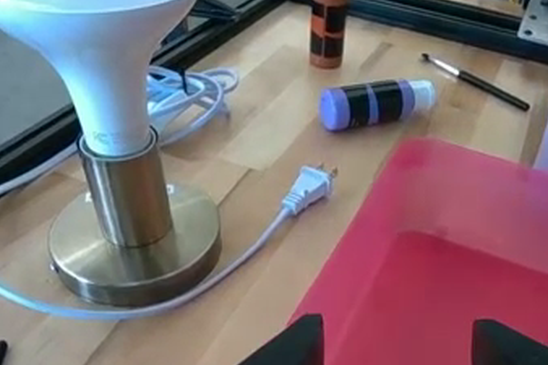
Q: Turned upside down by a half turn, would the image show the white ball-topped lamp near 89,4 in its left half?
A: No
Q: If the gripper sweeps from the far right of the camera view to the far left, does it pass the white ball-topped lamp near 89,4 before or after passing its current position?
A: After
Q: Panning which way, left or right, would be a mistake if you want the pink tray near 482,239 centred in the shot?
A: Left
